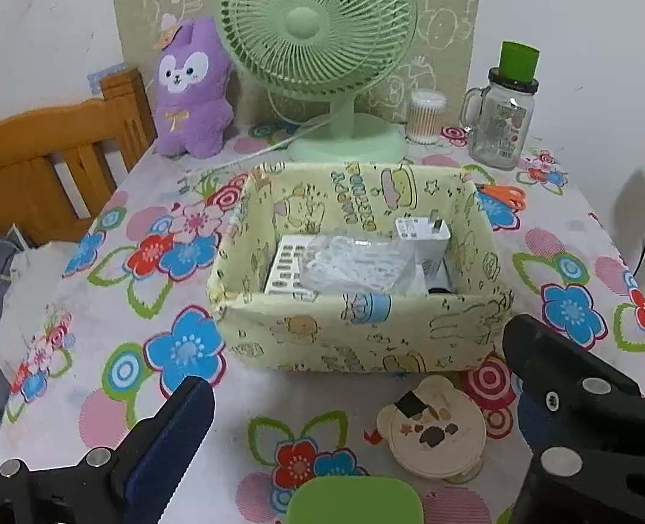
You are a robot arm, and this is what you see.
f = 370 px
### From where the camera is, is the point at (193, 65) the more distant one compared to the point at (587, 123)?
No.

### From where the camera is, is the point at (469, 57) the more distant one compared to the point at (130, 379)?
Yes.

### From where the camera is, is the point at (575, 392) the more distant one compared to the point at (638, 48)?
No.

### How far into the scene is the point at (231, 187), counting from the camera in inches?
About 19.1 inches.

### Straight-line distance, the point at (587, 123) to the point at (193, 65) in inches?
About 28.5 inches.

